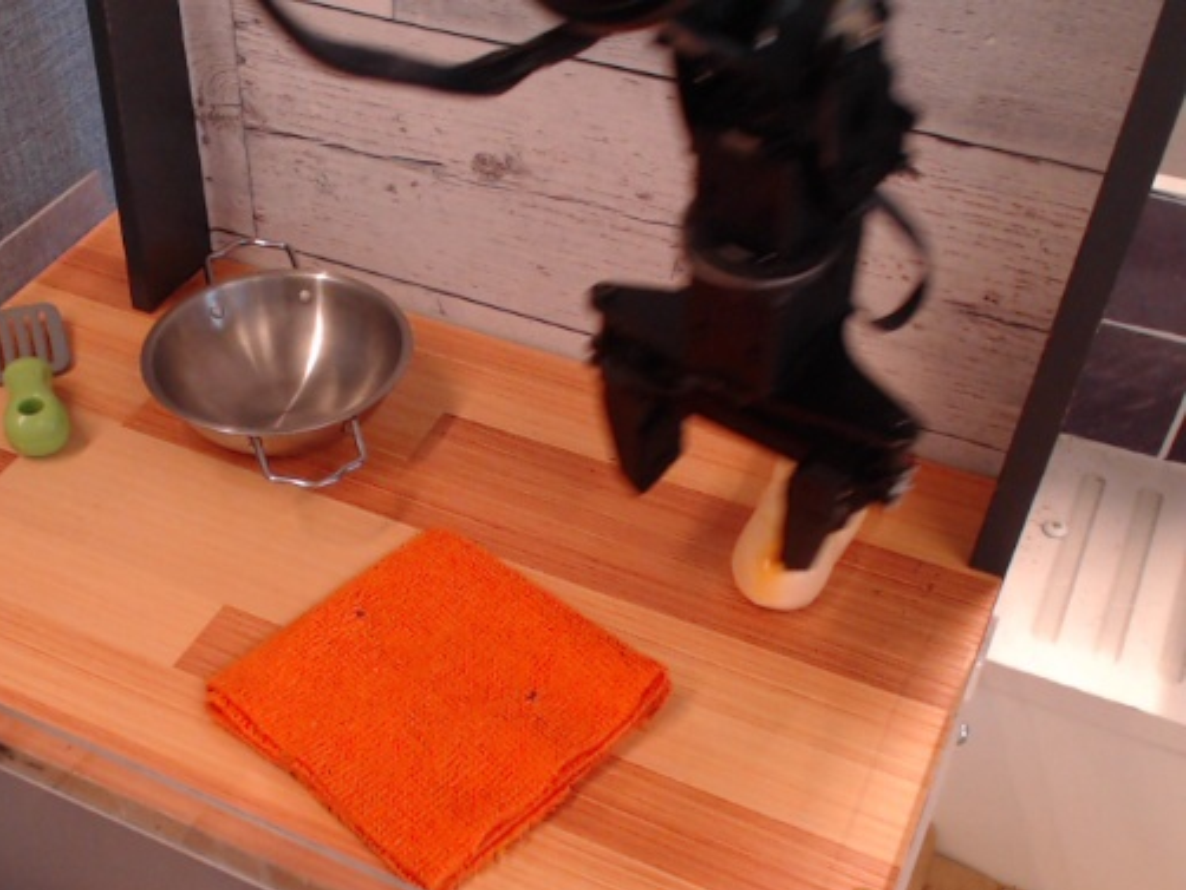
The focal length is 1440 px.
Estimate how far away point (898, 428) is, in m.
0.383
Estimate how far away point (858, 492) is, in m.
0.404
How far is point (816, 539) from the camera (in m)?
0.416
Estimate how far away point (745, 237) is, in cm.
35.9
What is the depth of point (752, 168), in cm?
34.2
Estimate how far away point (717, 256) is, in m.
0.364
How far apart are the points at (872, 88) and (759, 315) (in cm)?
6.6
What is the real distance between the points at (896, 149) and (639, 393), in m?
0.103
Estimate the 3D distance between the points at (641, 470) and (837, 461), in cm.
7.5
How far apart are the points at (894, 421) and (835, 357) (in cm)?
2.8
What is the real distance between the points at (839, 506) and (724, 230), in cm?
8.9
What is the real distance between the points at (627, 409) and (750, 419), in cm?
3.8
